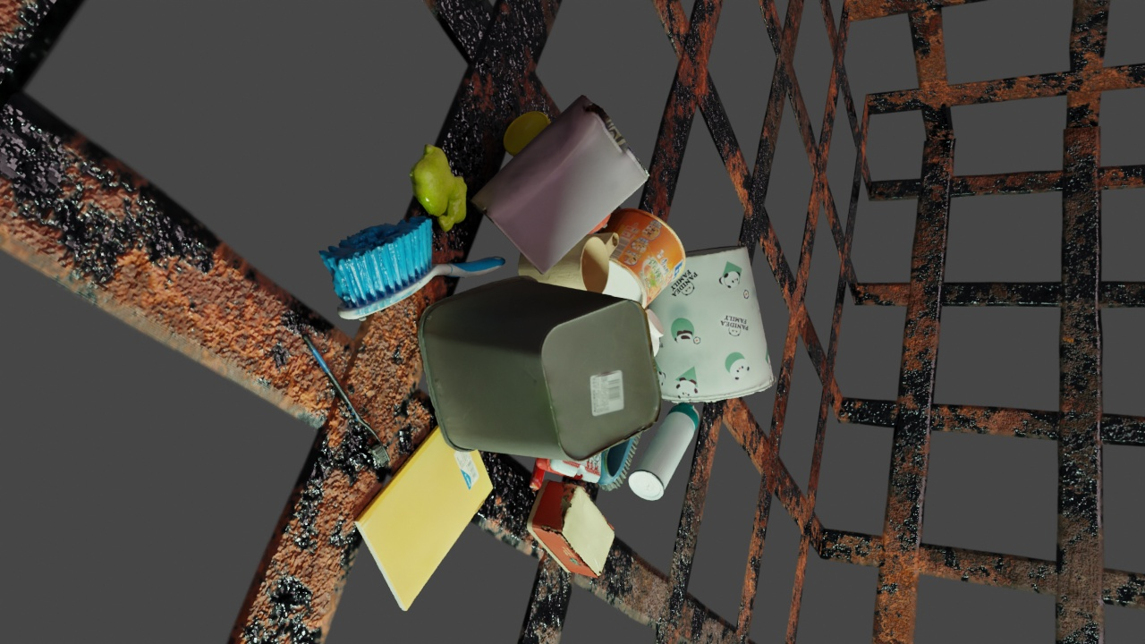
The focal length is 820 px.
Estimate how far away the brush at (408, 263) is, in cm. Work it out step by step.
Edge pixels: (341, 317), (503, 258)
True span across the view ≈ 19.8 cm
Span in pixels = √((503 − 341)² + (317 − 258)²) = 172 px
Depth = focal length × true span / span in pixels = 820 × 19.8 / 172 = 94.4 cm
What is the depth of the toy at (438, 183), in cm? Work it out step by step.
Edge pixels: (418, 159), (463, 221)
True span across the view ≈ 8.9 cm
Span in pixels = √((463 − 418)² + (221 − 159)²) = 77 px
Depth = focal length × true span / span in pixels = 820 × 8.9 / 77 = 94.8 cm
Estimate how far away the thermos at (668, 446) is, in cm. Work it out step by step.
Edge pixels: (690, 404), (640, 498)
True span across the view ≈ 19.9 cm
Span in pixels = √((690 − 640)² + (498 − 404)²) = 106 px
Depth = focal length × true span / span in pixels = 820 × 19.9 / 106 = 153.9 cm
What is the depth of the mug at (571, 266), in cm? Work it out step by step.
Edge pixels: (520, 255), (609, 270)
True span across the view ≈ 12.9 cm
Span in pixels = √((609 − 520)² + (270 − 255)²) = 90 px
Depth = focal length × true span / span in pixels = 820 × 12.9 / 90 = 117.5 cm
